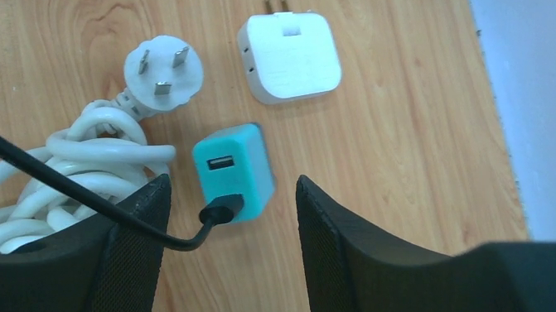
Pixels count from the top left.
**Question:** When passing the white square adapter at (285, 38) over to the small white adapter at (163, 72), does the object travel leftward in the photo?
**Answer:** yes

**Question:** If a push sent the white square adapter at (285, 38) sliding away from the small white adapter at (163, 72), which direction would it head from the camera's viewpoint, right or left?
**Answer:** right

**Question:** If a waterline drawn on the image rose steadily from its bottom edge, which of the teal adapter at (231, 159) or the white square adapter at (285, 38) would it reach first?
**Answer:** the teal adapter

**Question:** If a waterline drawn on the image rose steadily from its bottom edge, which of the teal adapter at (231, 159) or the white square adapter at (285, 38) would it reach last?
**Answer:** the white square adapter

